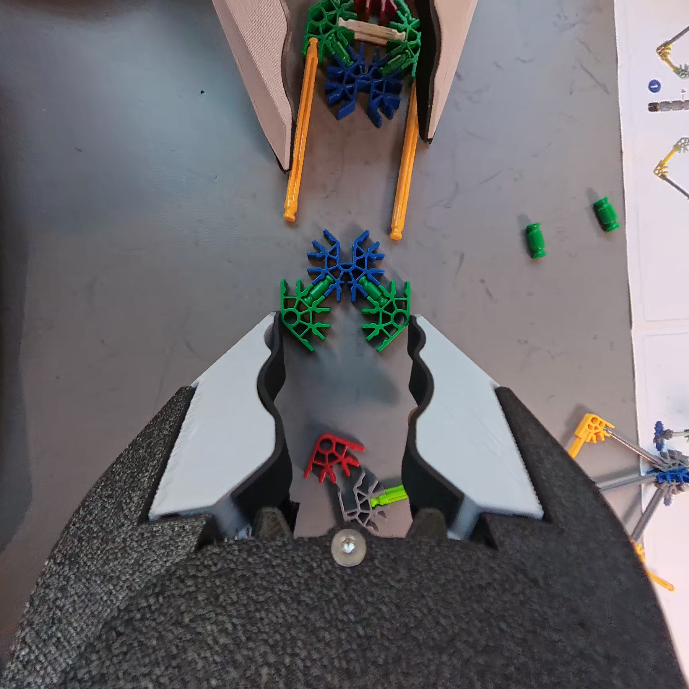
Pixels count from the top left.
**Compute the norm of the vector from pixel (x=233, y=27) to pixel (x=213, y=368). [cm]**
I'd say 11.2cm.

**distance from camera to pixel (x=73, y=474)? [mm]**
Pixel (x=73, y=474) sits about 149mm away.

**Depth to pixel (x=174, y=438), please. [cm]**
The camera is 7.6cm from pixel (x=174, y=438).

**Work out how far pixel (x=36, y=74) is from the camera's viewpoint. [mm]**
About 148mm.

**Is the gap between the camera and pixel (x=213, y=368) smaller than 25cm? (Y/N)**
Y

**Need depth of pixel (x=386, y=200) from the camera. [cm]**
Pixel (x=386, y=200) sits about 15.8cm away.

